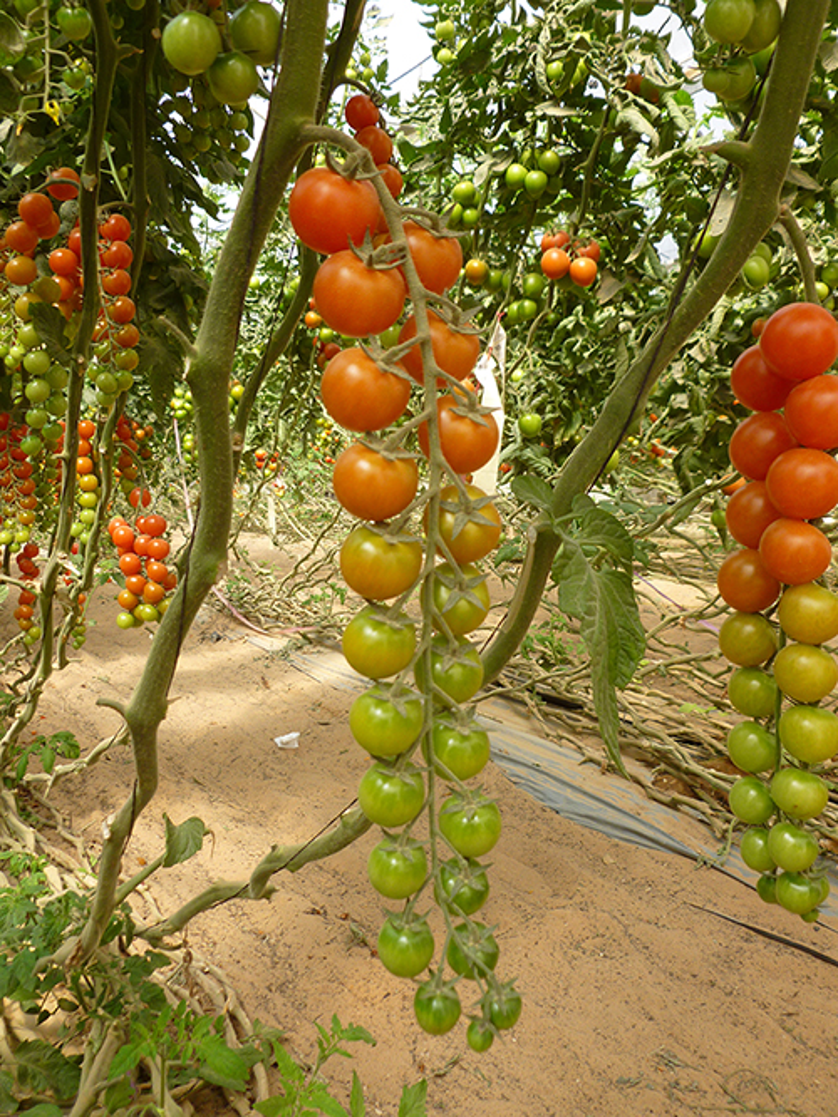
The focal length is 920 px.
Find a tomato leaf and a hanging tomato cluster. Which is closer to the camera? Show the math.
Tomato leaf: at (604, 613), depth ≈ 40.0 cm
Hanging tomato cluster: at (391, 573), depth ≈ 32.8 cm
Depths: 32.8 < 40.0
Closer to the camera: hanging tomato cluster
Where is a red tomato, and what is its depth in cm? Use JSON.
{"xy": [332, 210], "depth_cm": 33.8}
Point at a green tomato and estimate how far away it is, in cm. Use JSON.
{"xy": [386, 720], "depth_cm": 33.2}
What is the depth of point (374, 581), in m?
0.328
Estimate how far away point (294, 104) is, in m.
0.365
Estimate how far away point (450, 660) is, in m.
0.346
